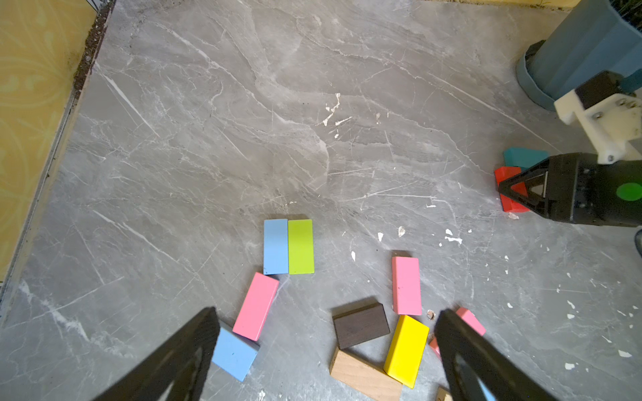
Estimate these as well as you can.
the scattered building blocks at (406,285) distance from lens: 0.267 meters
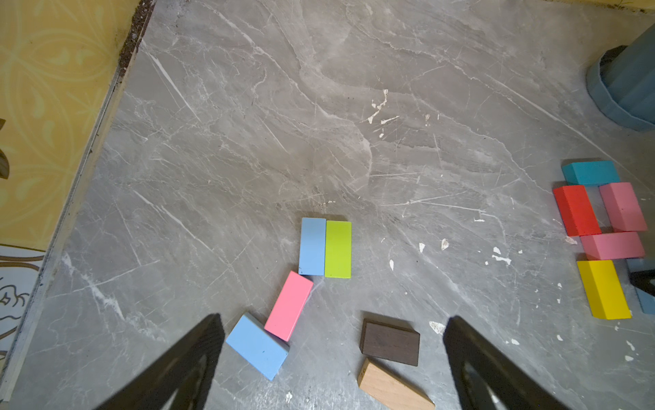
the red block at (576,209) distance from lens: 0.292 meters
